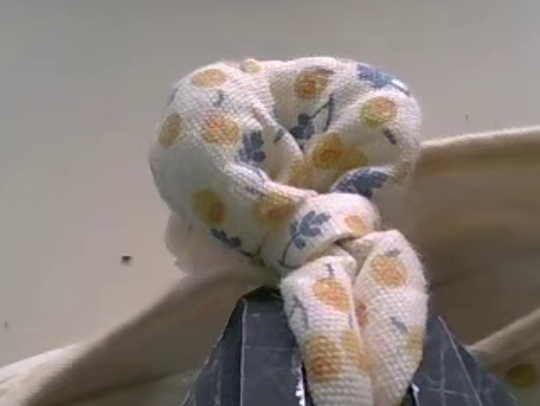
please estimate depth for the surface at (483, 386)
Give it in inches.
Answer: about 2.8 inches
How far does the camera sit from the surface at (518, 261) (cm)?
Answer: about 11.3 centimetres
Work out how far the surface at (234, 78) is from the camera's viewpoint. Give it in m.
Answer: about 0.101 metres
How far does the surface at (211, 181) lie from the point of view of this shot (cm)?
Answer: about 8.8 centimetres
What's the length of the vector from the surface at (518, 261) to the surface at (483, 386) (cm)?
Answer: about 4.8 centimetres
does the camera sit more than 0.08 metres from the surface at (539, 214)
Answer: yes
